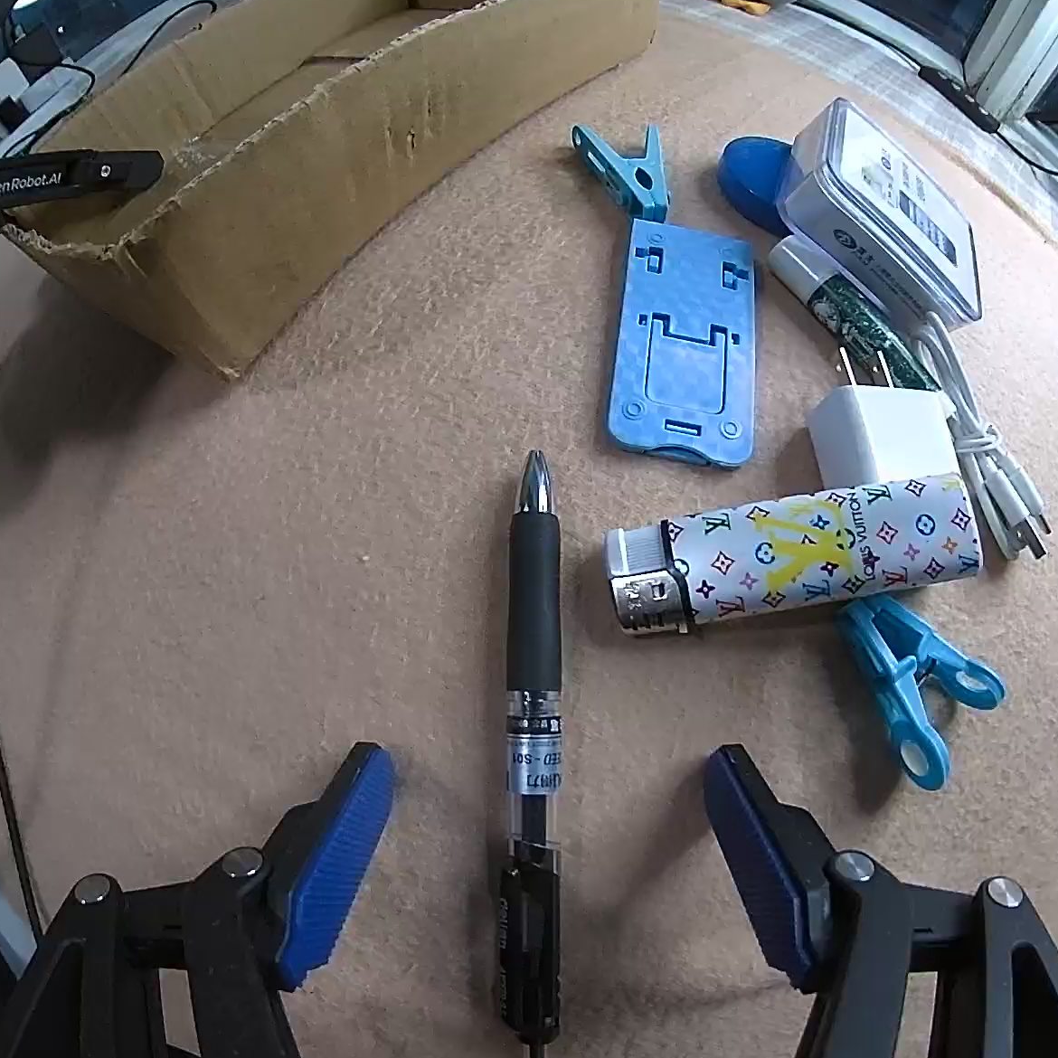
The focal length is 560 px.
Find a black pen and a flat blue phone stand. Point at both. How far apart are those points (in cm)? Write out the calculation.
Black pen: pixel (533, 703), depth ≈ 11.3 cm
Flat blue phone stand: pixel (684, 342), depth ≈ 12.8 cm
Gap across the image ≈ 9.6 cm
Depth gap = 12.8 - 11.3 = 1.5 cm
Distance = √(gap across the image² + depth gap²) = √(9.6² + 1.5²) = 9.7 cm
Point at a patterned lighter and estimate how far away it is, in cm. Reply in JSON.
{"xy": [798, 554], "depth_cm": 10.3}
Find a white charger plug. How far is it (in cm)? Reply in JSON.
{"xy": [883, 437], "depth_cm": 10.7}
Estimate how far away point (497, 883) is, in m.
0.115
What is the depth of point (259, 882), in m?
0.069
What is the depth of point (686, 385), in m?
0.127
